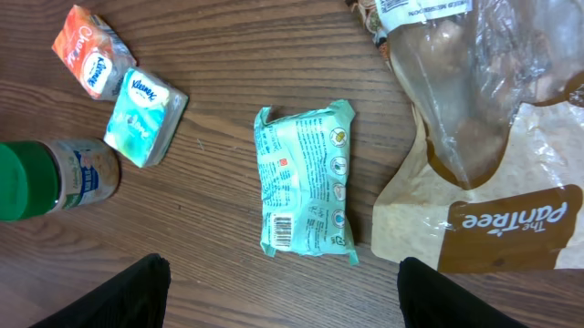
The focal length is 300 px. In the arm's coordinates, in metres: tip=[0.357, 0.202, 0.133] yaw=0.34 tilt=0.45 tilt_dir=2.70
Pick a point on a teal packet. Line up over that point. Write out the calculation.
Teal packet: pixel (303, 148)
Where the gripper would land: (343, 197)
Error right in the image ≈ -0.028 m
Error up in the image ≈ 0.031 m
Image right, in the arm's axes = (cos(yaw), sin(yaw)) = (cos(0.34), sin(0.34)) = (0.943, 0.333)
Image up, in the arm's axes = (-sin(yaw), cos(yaw)) = (-0.333, 0.943)
Move = error right × image right + error up × image up = -0.028 × (0.943, 0.333) + 0.031 × (-0.333, 0.943) = (-0.037, 0.020) m
Goal = tip + move = (0.357, 0.202) + (-0.037, 0.020) = (0.320, 0.222) m
Distance to move = √((-0.037)² + 0.020²) = 0.042 m
Lined up before moving (within 0.02 m)? 0.042 ≥ 0.02, so no
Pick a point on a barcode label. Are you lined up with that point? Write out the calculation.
Barcode label: pixel (283, 221)
Where the gripper would land: (343, 197)
Error right in the image ≈ -0.046 m
Error up in the image ≈ -0.026 m
Image right, in the arm's axes = (cos(yaw), sin(yaw)) = (cos(0.34), sin(0.34)) = (0.943, 0.333)
Image up, in the arm's axes = (-sin(yaw), cos(yaw)) = (-0.333, 0.943)
Move = error right × image right + error up × image up = -0.046 × (0.943, 0.333) + (-0.026) × (-0.333, 0.943) = (-0.035, -0.040) m
Goal = tip + move = (0.357, 0.202) + (-0.035, -0.040) = (0.322, 0.162) m
Distance to move = √((-0.035)² + (-0.040)²) = 0.053 m
Lined up (within 0.02 m)? 0.053 ≥ 0.02, so no
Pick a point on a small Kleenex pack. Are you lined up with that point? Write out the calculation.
Small Kleenex pack: pixel (151, 104)
Where the gripper would land: (343, 197)
Error right in the image ≈ -0.164 m
Error up in the image ≈ 0.064 m
Image right, in the arm's axes = (cos(yaw), sin(yaw)) = (cos(0.34), sin(0.34)) = (0.943, 0.333)
Image up, in the arm's axes = (-sin(yaw), cos(yaw)) = (-0.333, 0.943)
Move = error right × image right + error up × image up = -0.164 × (0.943, 0.333) + 0.064 × (-0.333, 0.943) = (-0.176, 0.006) m
Goal = tip + move = (0.357, 0.202) + (-0.176, 0.006) = (0.181, 0.208) m
Distance to move = √((-0.176)² + 0.006²) = 0.176 m
Lined up (within 0.02 m)? 0.176 ≥ 0.02, so no
